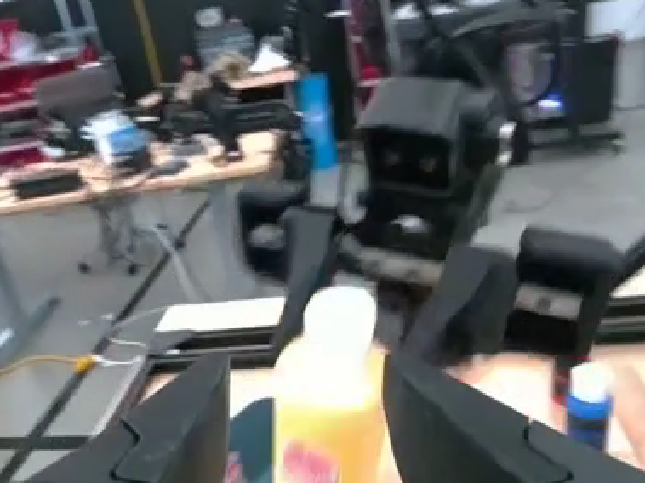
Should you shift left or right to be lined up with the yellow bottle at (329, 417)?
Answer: Right, no doubt.
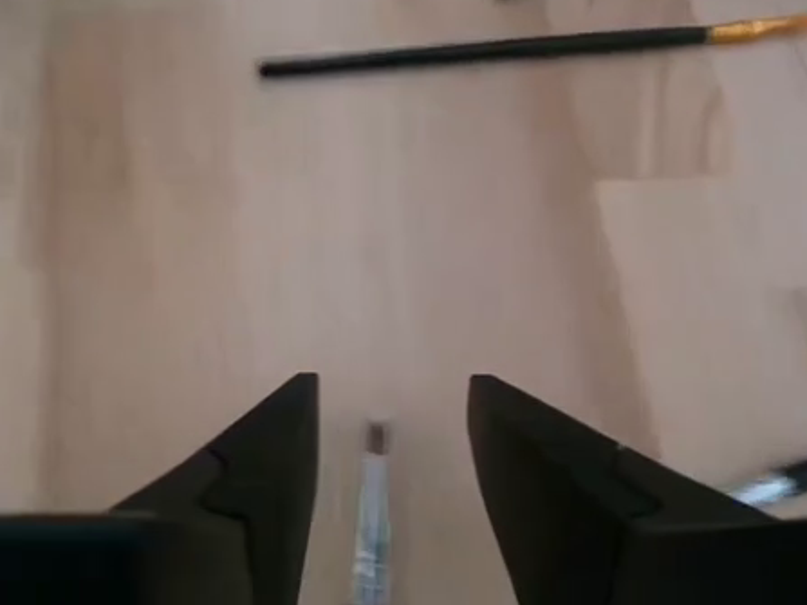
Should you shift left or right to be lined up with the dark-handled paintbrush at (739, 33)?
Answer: Right, no doubt.
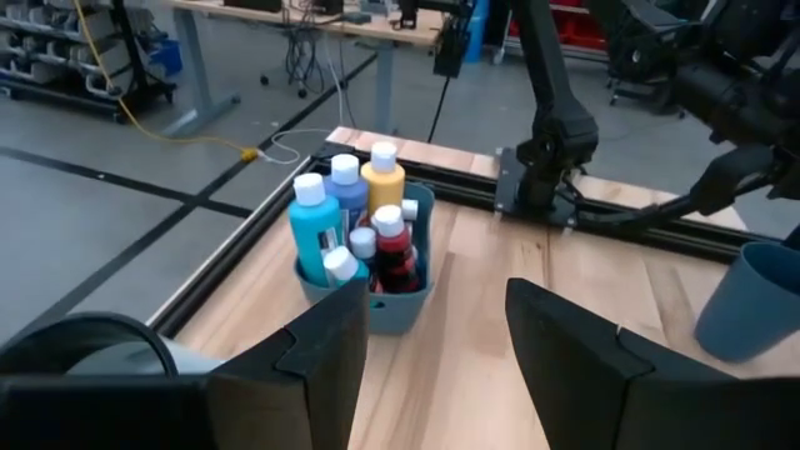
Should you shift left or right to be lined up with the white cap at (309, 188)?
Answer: Left, no doubt.
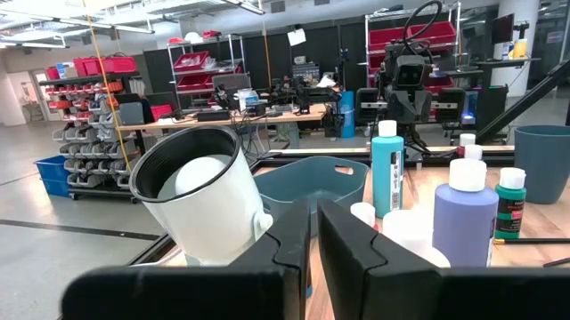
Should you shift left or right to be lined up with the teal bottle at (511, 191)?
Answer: Right, no doubt.
